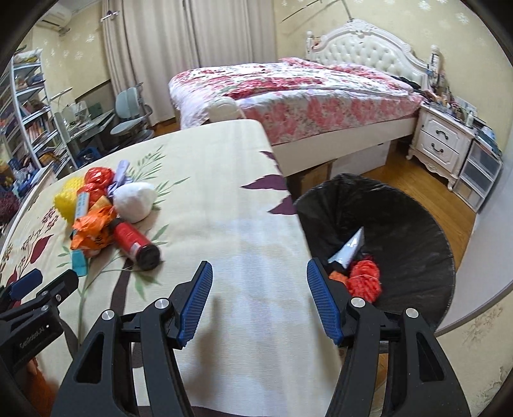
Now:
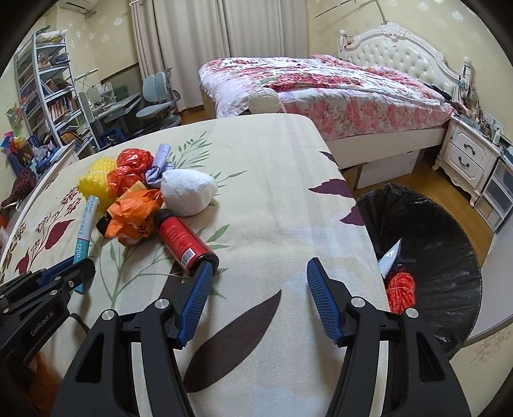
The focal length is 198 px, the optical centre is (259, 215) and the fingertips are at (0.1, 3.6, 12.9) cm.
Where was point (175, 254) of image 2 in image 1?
[127, 253]
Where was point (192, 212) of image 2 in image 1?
[139, 218]
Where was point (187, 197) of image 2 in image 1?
[132, 206]
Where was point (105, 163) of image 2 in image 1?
[75, 182]
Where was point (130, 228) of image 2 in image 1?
[89, 240]
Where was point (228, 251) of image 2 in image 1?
[167, 246]
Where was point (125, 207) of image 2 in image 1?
[83, 223]
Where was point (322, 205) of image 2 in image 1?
[252, 200]
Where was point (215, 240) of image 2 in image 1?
[157, 238]
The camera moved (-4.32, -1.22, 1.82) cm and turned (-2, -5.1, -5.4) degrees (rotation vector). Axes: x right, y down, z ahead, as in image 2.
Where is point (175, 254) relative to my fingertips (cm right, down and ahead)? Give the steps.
Same point in image 1: (127, 253)
Lens distortion: too large to triangulate
Depth by eye ≈ 12.3 cm
Right of the camera ≈ -5.6 cm
Down from the camera ≈ 2.6 cm
From the fingertips = (right, down, depth) - fingertips = (-5.6, 2.6, 12.3) - (0.1, 3.6, 12.9) = (-5.7, -1.0, -0.6) cm
If I closed now, would that point be between the fingertips? no
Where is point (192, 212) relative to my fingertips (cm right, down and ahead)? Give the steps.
Same point in image 1: (139, 218)
Lens distortion: too large to triangulate
Depth by eye ≈ 15.5 cm
Right of the camera ≈ -5.4 cm
Down from the camera ≈ -0.3 cm
From the fingertips = (right, down, depth) - fingertips = (-5.4, -0.3, 15.5) - (0.1, 3.6, 12.9) = (-5.5, -3.9, 2.6) cm
If I closed now, would that point be between the fingertips? no
